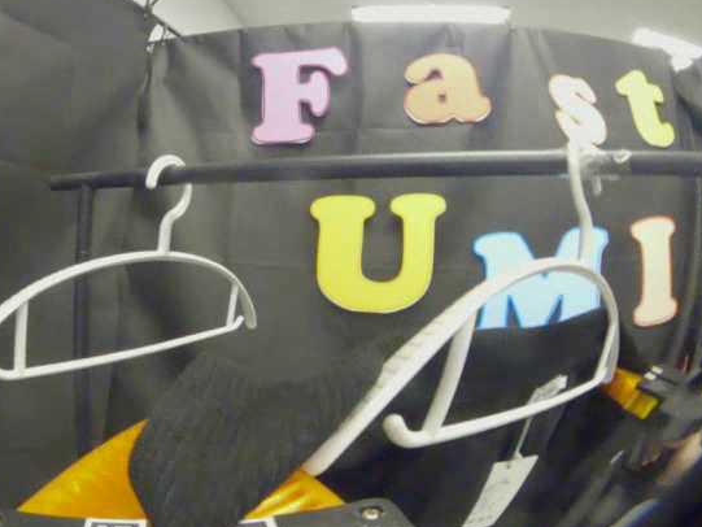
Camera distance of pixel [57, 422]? Roughly 31.7 inches.
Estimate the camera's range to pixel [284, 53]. Roughly 43.0 inches.
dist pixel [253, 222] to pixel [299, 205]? Roughly 5.0 inches.
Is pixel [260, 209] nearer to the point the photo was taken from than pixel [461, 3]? Yes.
